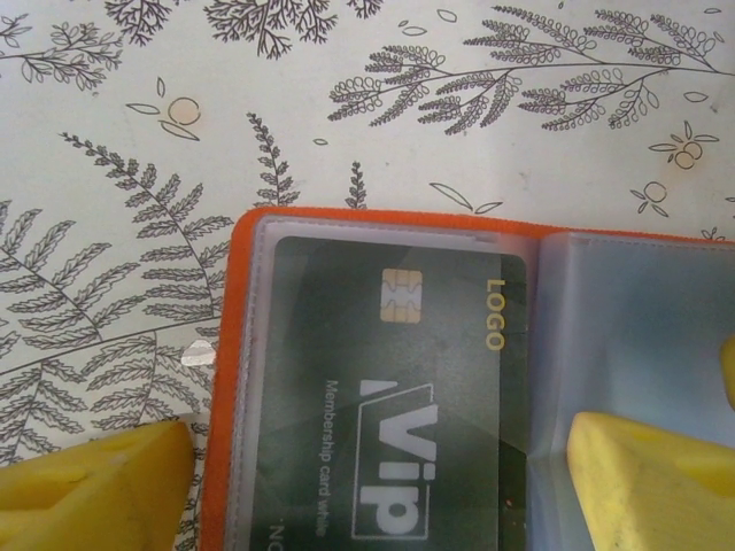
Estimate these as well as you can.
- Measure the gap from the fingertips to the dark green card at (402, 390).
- 13 millimeters.
